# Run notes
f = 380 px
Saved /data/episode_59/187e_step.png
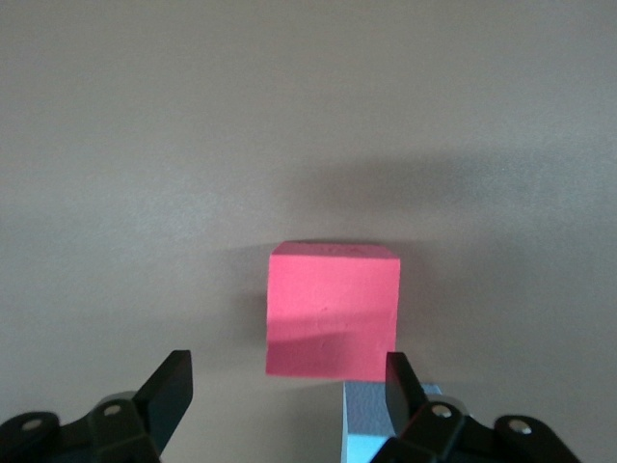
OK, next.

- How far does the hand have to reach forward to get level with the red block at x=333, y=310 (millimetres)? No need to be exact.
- 13 mm
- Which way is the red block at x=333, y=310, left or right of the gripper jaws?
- right
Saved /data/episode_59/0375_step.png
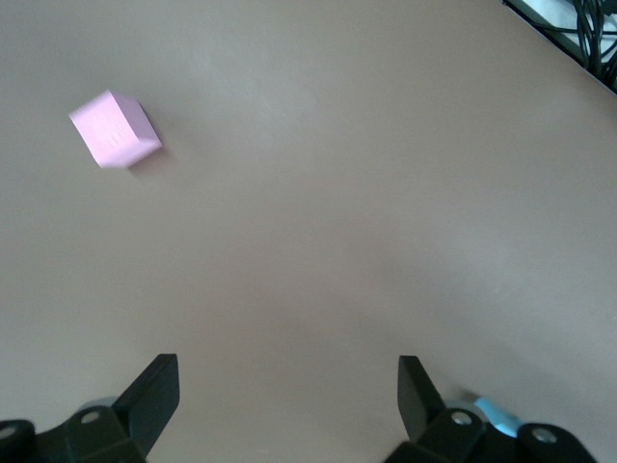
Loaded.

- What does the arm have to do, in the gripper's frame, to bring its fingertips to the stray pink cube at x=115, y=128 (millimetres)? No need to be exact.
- left: 221 mm, up: 163 mm, forward: 286 mm
